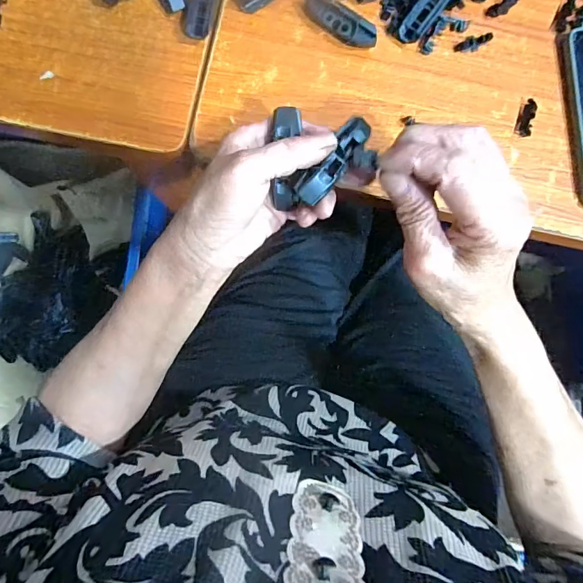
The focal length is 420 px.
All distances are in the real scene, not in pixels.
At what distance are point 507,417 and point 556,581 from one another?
10.4cm

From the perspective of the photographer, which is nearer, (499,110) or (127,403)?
(127,403)

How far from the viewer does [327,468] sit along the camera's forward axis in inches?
11.29

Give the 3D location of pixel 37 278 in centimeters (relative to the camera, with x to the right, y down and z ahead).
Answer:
(-53.0, -3.1, 87.3)

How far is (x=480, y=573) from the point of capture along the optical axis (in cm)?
23.7

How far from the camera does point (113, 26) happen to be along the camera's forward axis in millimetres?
342

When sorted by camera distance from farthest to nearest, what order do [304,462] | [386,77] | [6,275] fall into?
[6,275], [386,77], [304,462]

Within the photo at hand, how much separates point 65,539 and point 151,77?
0.327 metres

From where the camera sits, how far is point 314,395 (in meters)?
0.377

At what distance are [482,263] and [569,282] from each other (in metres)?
0.736

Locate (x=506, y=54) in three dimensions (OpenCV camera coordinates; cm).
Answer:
(19.4, -21.5, 36.5)

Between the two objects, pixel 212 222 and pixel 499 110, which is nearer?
pixel 212 222

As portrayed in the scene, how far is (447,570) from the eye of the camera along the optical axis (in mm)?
235

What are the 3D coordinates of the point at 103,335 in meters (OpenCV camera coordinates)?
(-0.135, 0.030, 0.304)

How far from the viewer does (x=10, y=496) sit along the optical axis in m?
0.264

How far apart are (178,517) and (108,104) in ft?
1.008

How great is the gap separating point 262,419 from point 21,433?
0.560 feet

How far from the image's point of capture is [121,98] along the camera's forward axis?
33.8cm

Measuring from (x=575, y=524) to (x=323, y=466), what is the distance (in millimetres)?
171

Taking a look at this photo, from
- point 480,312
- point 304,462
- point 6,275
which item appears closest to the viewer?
point 480,312

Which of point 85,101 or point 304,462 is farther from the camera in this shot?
point 85,101

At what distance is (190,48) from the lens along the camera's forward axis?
1.125 feet

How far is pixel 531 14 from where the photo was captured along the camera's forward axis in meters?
0.371
